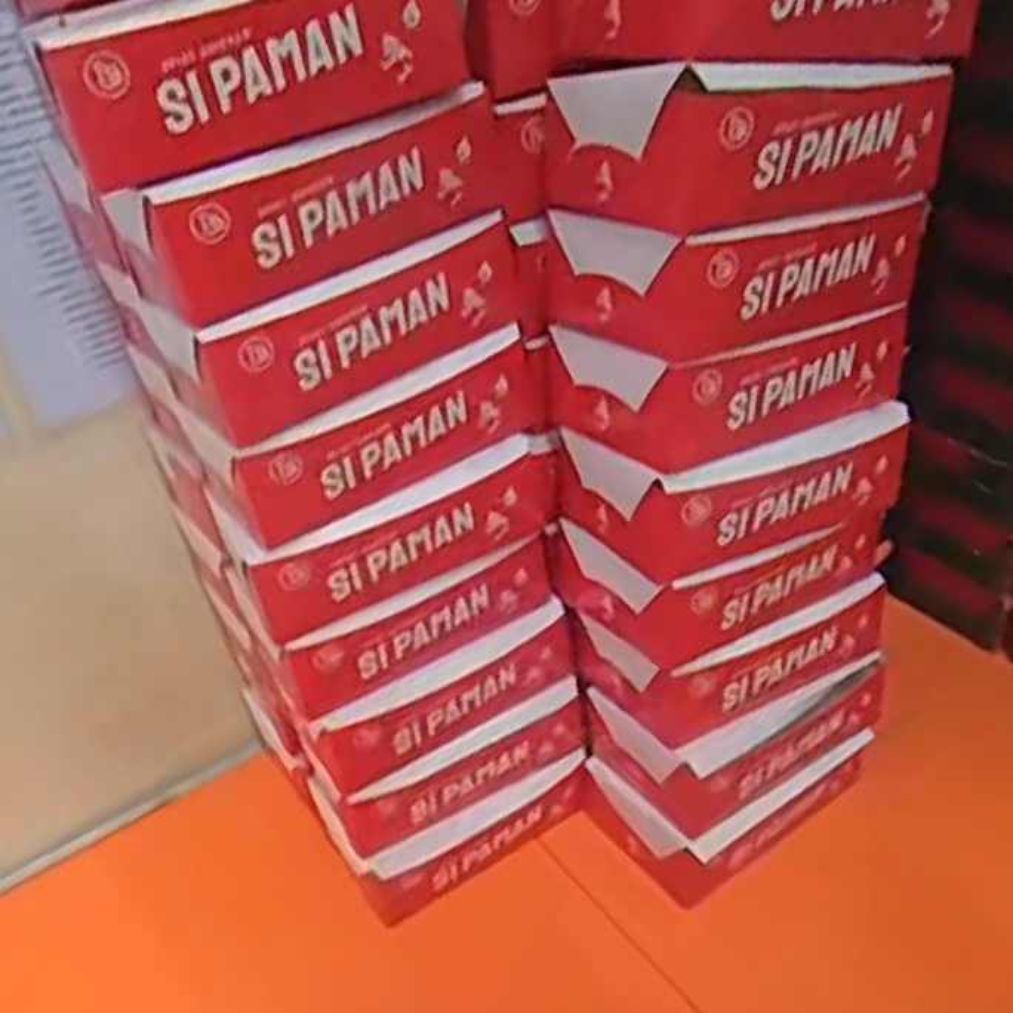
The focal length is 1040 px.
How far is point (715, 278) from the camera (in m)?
0.531
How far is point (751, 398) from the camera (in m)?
0.563
